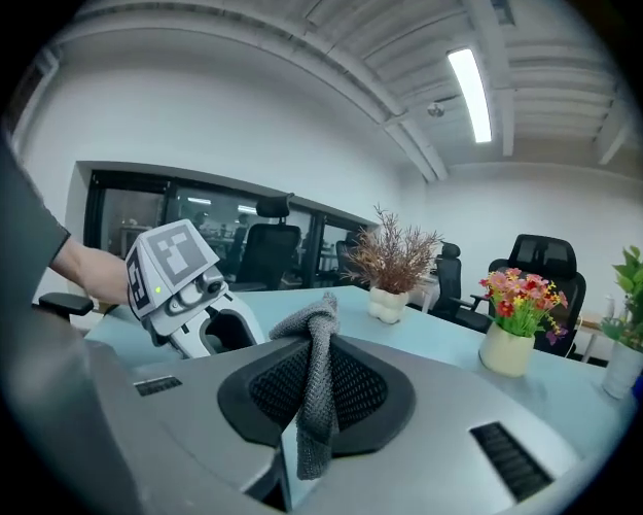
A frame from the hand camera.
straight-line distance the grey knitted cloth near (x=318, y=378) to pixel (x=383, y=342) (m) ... 0.27
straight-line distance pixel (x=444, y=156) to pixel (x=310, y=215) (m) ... 2.90
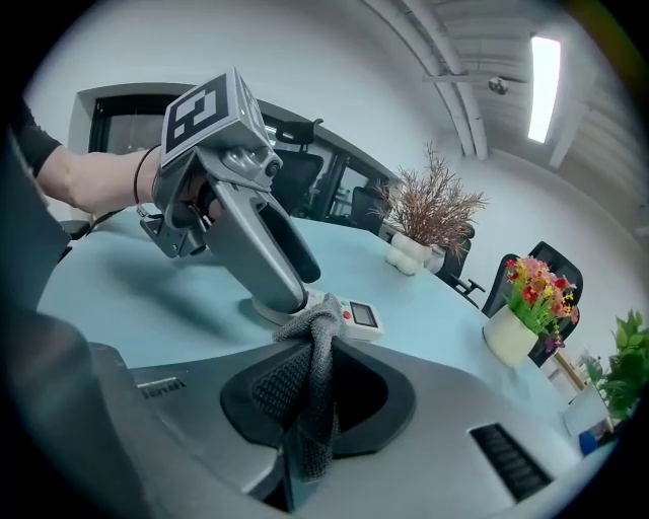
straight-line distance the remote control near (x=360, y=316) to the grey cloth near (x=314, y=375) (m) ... 0.09
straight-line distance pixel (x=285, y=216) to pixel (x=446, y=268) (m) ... 1.83
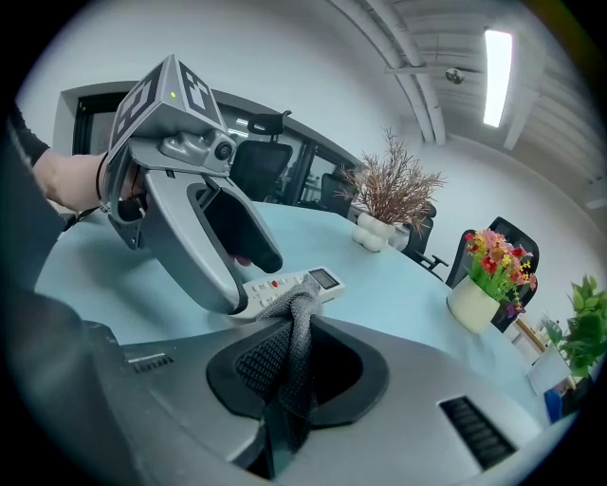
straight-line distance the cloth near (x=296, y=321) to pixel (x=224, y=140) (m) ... 0.15
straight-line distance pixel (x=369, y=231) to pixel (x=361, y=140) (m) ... 2.30
